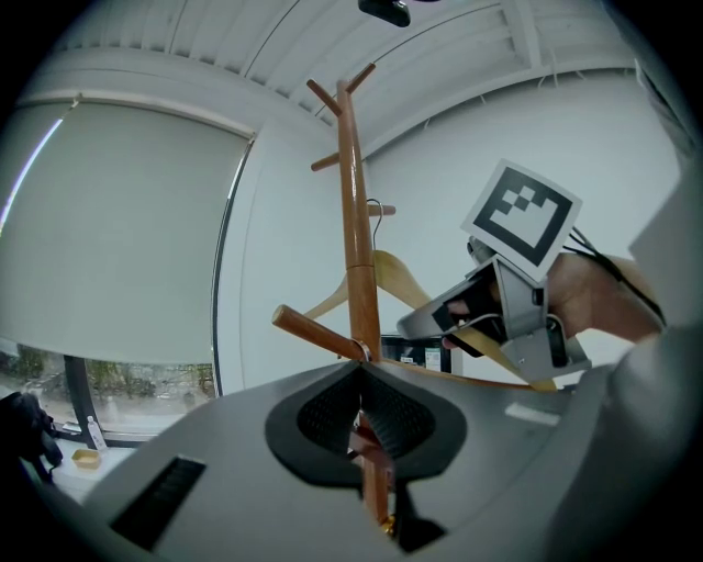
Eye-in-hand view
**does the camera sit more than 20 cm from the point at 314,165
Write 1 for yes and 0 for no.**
1

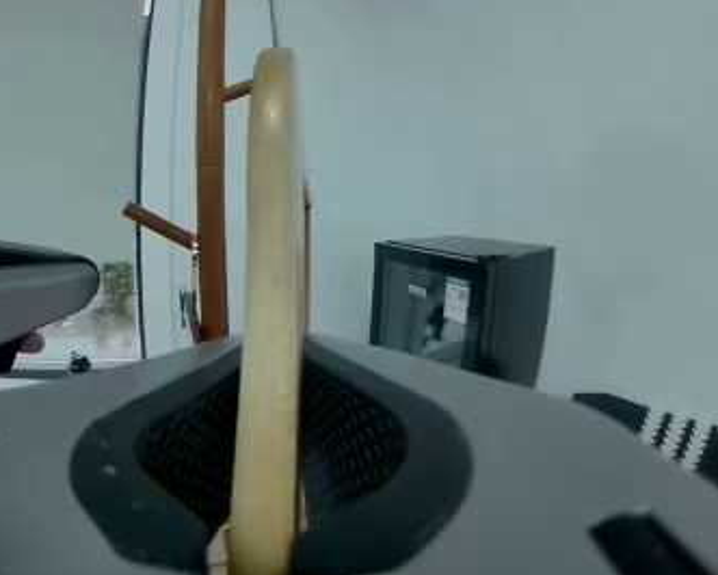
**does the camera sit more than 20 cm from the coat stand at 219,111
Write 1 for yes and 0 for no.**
1

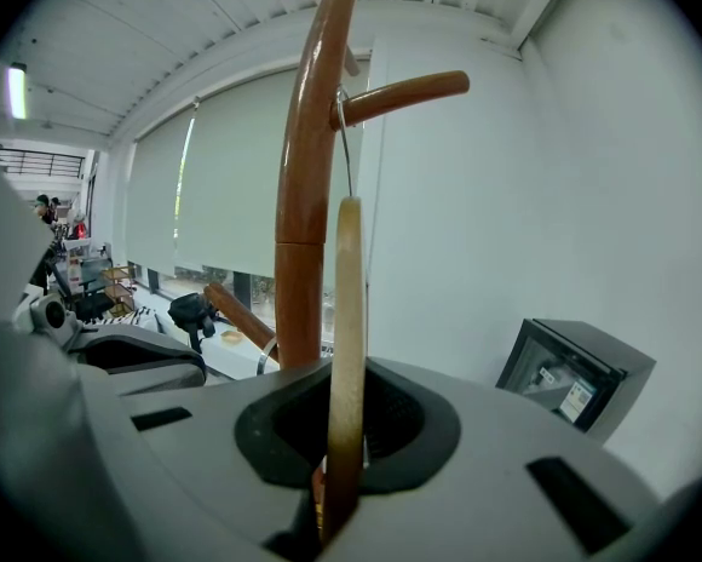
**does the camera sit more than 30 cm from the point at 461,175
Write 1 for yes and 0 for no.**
1

